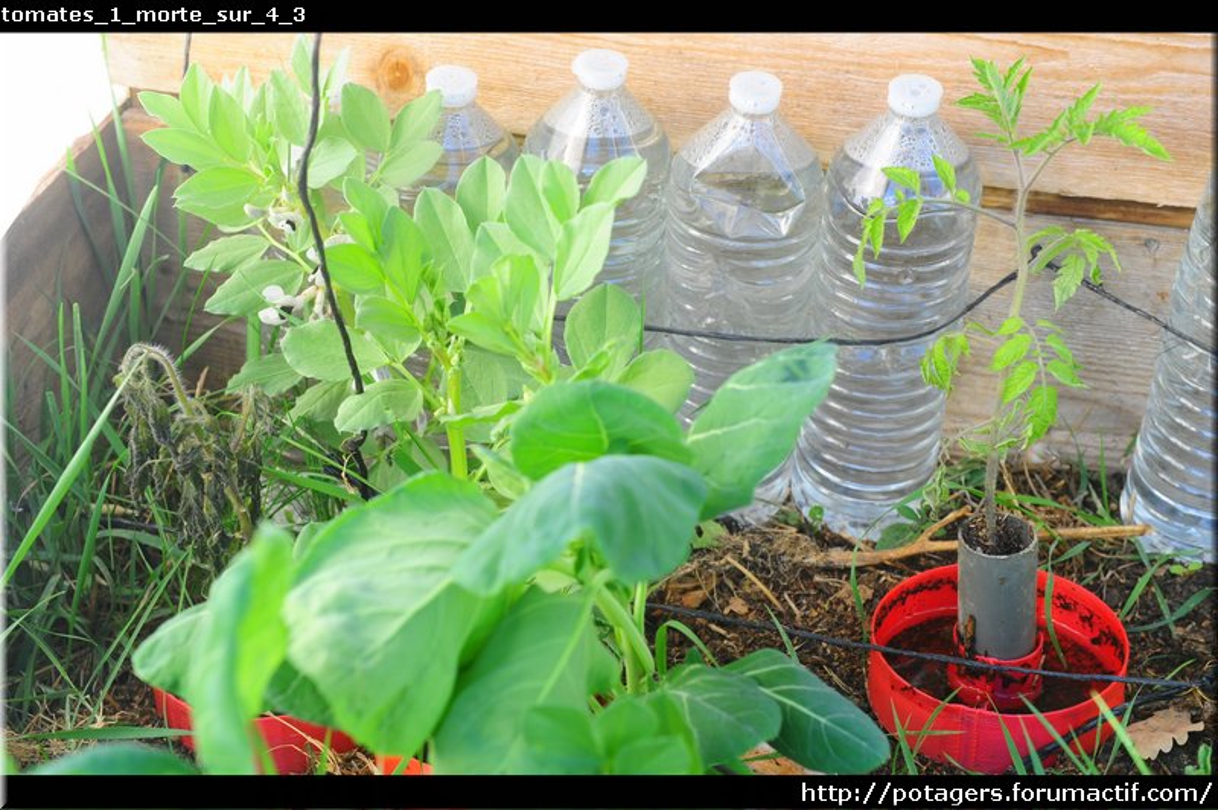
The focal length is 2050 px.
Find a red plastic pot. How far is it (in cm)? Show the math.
Location: (985, 723)
Opposite edges: (867, 684), (1125, 666)
Apparent span = √((1125 - 867)² + (684 - 666)²) = 259 px
True span ≈ 15.2 cm
Depth = focal length × true span / apparent span = 2050 × 15.2 / 259 = 120.3 cm
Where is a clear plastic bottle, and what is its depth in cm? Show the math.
Location: (892, 303)
Opposite edges: (856, 536), (915, 75)
Apparent span = √((915 - 856)² + (536 - 75)²) = 465 px
True span ≈ 31.3 cm
Depth = focal length × true span / apparent span = 2050 × 31.3 / 465 = 138.0 cm
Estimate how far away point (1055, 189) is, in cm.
133.5
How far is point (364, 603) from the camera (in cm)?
91.4
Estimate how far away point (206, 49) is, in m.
1.422
